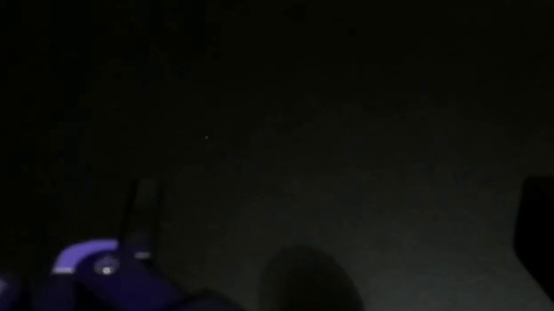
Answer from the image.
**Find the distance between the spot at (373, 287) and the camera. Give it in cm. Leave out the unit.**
44.9

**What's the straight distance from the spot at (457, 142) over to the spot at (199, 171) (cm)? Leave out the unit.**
16.5

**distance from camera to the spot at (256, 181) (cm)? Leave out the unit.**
42.4

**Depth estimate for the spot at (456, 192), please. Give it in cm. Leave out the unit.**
43.3

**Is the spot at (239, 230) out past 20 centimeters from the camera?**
Yes.

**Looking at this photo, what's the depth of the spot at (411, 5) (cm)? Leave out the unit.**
39.8

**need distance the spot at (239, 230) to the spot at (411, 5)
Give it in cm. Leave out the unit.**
17.8

